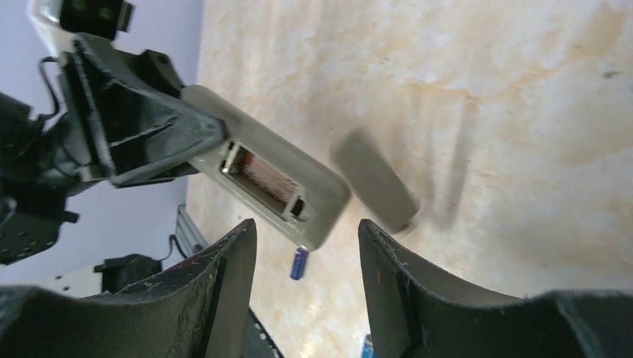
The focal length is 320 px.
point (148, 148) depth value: 20.5 centimetres
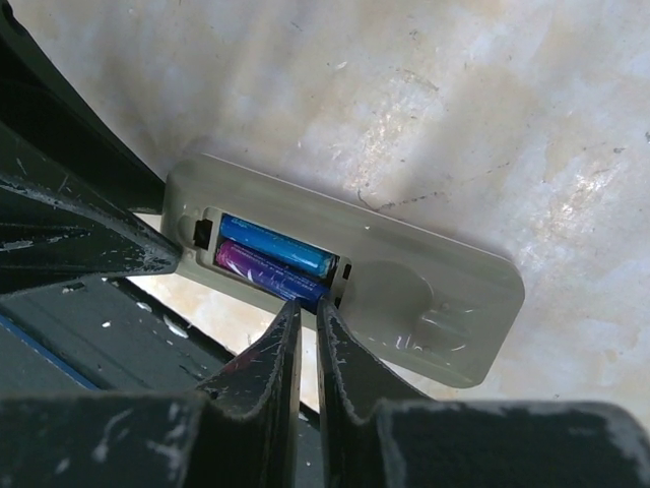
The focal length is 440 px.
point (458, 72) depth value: 14.0 centimetres
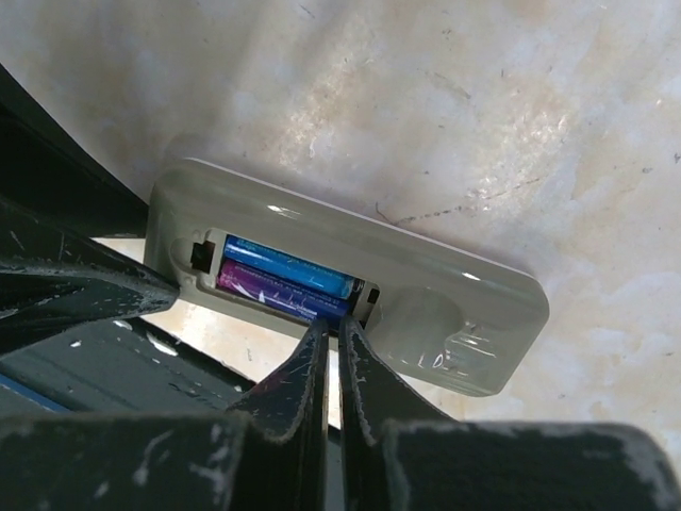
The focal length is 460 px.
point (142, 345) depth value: 19.1 centimetres
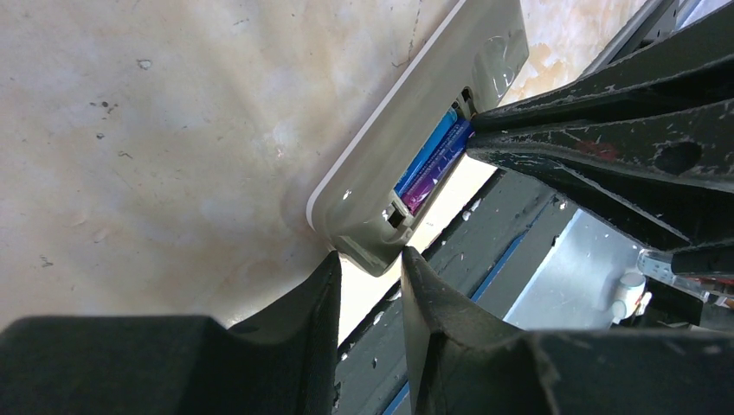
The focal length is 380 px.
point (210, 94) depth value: 10.2 centimetres
